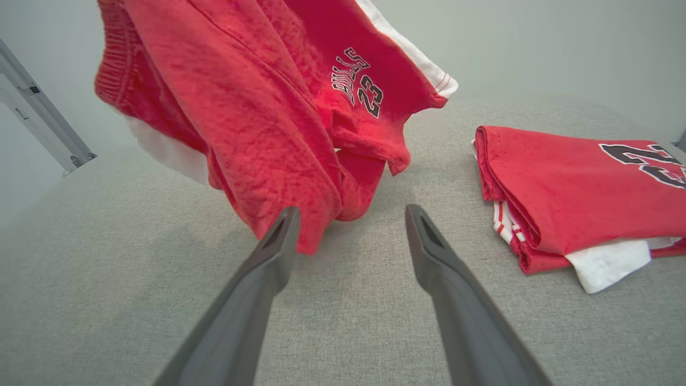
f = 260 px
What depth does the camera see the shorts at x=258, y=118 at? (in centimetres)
15.5 centimetres
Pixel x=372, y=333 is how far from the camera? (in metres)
0.206 metres
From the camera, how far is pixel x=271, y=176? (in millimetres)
163 millimetres
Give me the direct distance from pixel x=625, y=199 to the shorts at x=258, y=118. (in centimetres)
31.0 centimetres
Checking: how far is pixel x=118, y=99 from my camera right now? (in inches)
6.0 inches
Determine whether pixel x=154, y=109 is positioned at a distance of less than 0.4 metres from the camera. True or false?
true
